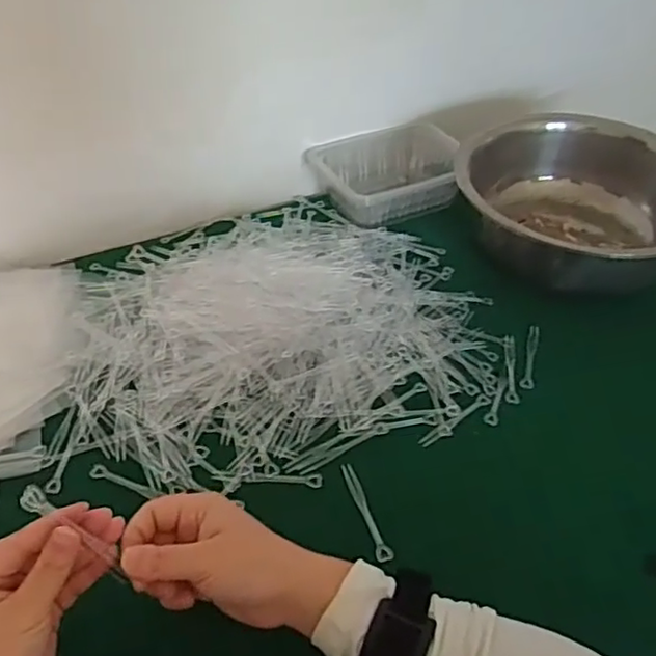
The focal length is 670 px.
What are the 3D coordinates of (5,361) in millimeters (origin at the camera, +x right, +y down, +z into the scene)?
(-283, 30, 591)

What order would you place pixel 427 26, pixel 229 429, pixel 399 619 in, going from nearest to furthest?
1. pixel 399 619
2. pixel 229 429
3. pixel 427 26

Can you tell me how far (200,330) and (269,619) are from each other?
262mm

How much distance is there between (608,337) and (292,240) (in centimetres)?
34.2

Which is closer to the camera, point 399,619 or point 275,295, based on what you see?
point 399,619

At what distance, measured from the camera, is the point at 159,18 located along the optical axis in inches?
31.26

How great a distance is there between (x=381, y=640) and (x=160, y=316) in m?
0.35

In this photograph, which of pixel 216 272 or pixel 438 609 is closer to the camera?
pixel 438 609

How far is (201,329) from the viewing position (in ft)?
1.95

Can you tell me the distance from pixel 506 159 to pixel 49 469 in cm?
55.3

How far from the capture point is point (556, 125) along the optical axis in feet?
2.39

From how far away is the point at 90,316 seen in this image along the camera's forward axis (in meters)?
0.64

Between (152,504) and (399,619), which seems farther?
(152,504)

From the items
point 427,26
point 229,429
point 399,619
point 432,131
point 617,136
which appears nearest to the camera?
point 399,619

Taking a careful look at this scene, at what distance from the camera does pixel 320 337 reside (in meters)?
0.61

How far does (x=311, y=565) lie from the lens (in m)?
0.41

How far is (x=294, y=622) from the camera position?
410 millimetres

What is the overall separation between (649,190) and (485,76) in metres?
0.59

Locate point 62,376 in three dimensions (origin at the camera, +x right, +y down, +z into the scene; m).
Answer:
(-0.233, 0.042, 0.593)

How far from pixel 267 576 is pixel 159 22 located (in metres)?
0.66

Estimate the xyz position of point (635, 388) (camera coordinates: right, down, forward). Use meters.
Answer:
(0.294, 0.058, 0.644)

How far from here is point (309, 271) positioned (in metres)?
0.64

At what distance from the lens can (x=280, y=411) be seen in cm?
57.2
